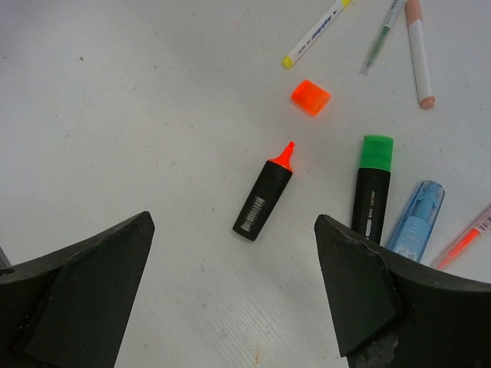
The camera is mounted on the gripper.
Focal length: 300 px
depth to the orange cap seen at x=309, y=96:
294 mm
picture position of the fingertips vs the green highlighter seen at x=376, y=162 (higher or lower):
Lower
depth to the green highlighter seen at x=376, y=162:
262 mm
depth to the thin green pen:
304 mm
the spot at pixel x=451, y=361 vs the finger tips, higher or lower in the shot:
Lower
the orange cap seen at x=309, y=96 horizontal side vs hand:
Right
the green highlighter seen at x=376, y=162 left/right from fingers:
Right 120 mm
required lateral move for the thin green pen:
Right
